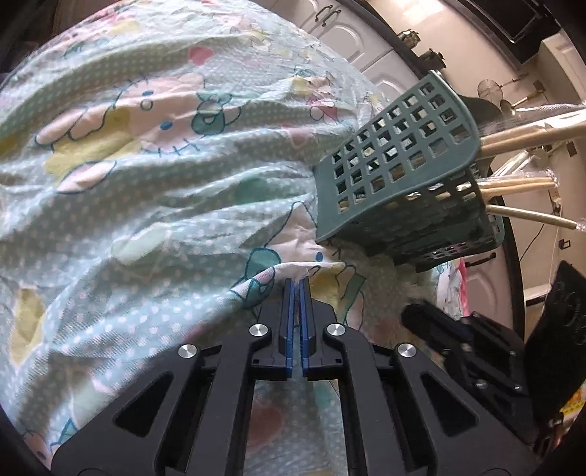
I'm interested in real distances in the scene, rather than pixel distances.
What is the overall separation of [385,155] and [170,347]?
0.148 meters

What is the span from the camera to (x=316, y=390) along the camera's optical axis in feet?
0.359

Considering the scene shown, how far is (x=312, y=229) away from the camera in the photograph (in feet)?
0.490

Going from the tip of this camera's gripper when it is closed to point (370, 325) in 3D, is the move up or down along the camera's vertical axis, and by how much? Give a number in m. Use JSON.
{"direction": "down", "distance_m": 0.035}

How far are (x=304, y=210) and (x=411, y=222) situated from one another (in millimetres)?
73

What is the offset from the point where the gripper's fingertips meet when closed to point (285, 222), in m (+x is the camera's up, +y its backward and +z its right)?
(0.041, -0.004, -0.004)

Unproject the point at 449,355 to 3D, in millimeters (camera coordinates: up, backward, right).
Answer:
(-72, -95, 92)

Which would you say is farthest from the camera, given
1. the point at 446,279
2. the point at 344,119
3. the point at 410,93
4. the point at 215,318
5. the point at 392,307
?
the point at 446,279

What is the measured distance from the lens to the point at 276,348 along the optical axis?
0.239 ft

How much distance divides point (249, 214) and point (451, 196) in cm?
11.5

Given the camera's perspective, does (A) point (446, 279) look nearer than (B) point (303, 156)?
No

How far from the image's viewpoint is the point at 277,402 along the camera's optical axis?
0.094 m

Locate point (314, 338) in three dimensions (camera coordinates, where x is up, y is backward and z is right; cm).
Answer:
(-3.8, -7.5, 0.8)

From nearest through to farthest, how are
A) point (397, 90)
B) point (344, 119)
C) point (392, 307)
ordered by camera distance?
point (392, 307), point (344, 119), point (397, 90)

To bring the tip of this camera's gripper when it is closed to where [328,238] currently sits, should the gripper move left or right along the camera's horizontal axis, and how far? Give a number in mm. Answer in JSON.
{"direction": "right", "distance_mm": 25}

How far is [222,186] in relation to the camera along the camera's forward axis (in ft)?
0.381

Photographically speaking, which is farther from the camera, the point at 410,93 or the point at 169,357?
the point at 410,93

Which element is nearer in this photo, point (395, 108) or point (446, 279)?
point (395, 108)

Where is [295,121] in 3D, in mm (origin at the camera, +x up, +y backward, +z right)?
(96, -177, 2)

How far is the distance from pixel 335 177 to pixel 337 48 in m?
0.955

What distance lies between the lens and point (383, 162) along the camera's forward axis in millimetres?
121

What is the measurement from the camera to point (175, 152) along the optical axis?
104 millimetres

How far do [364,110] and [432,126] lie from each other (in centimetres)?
24.1

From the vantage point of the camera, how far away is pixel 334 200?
15.1cm

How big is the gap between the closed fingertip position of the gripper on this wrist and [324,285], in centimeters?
2.1

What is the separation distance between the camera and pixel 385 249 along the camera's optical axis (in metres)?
0.185

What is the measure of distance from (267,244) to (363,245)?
0.088 metres
